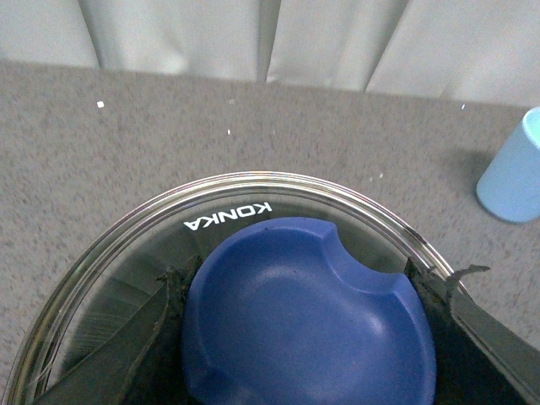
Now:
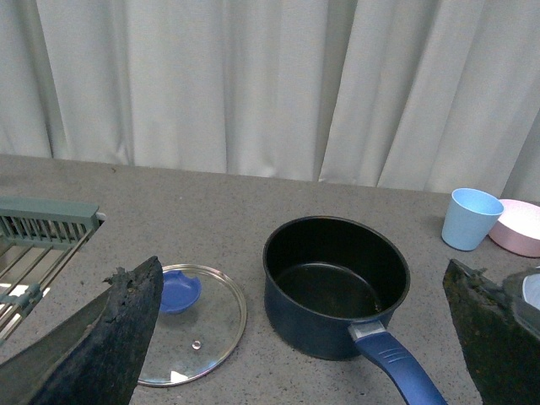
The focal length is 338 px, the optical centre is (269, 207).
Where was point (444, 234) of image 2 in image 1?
[482, 188]
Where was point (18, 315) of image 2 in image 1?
out of view
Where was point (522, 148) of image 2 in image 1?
out of view
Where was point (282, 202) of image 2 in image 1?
[195, 127]
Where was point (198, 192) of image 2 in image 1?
[32, 111]
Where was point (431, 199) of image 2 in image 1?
[454, 114]
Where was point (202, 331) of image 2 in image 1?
out of view
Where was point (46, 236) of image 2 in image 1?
out of view
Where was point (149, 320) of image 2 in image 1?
on the gripper
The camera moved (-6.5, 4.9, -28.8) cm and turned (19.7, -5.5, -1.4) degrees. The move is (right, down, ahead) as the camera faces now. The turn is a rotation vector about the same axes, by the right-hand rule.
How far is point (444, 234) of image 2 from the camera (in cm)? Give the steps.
Match in image 1: (482, 188)
Lens distortion: small
With the camera's turn undone = (482, 188) rotated by (-19.7, 5.5, 1.4) degrees = (541, 316)
Parallax in x = 541 - 444 = 97 px
Pixels from centre = 541 - 269 = 272 px
Depth = (focal length * move right - pixels from centre * move ahead) / parallax = (338 * (-6.5) - 272 * (-28.8)) / 97 = (-2197 - (-7833.6)) / 97 = 5636.6 / 97 = 58.1 cm
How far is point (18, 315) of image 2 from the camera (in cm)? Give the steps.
Match in image 1: out of view, so can't triangulate
Estimated depth ≈ 44.1 cm
